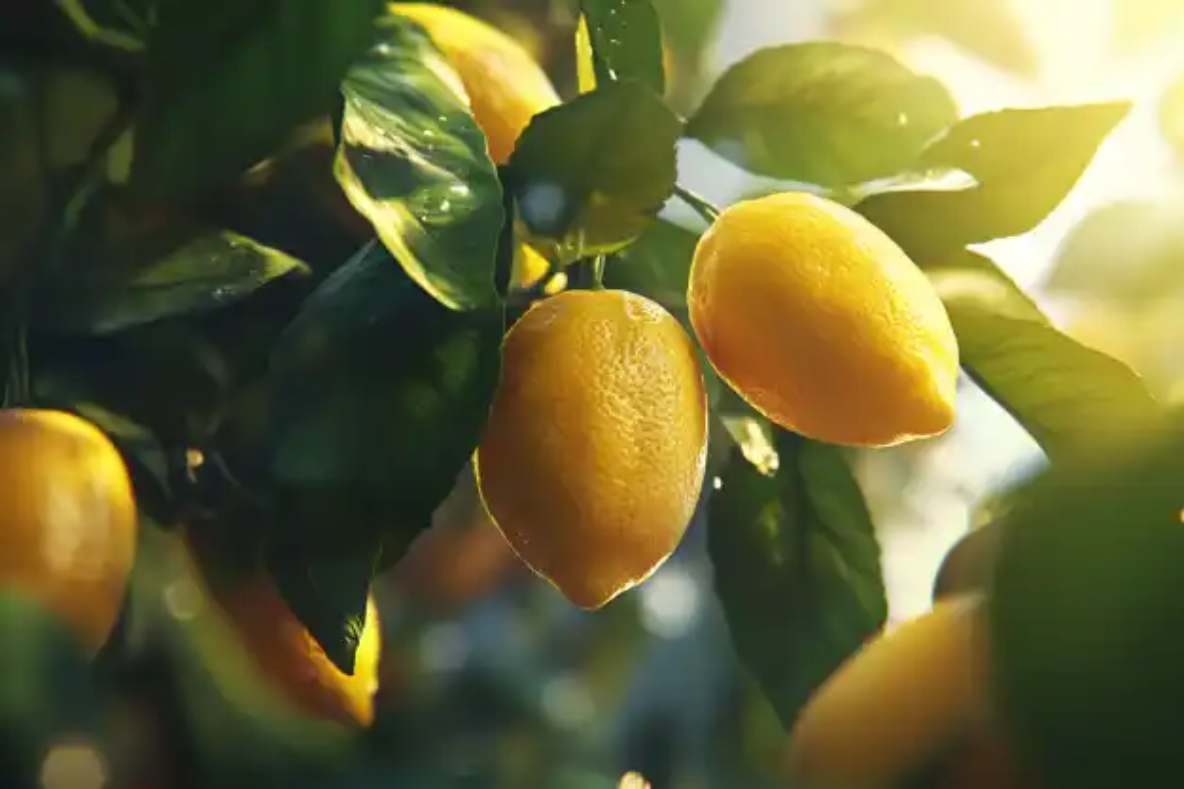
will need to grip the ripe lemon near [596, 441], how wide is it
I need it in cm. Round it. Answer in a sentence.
Measured across, the ripe lemon near [596, 441] comes to 6 centimeters.
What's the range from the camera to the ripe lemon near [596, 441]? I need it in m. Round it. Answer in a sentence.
The ripe lemon near [596, 441] has a depth from the camera of 0.54 meters.
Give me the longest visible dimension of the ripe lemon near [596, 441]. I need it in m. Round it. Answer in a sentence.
The true length of the ripe lemon near [596, 441], not its pixel size, is 0.08 meters.
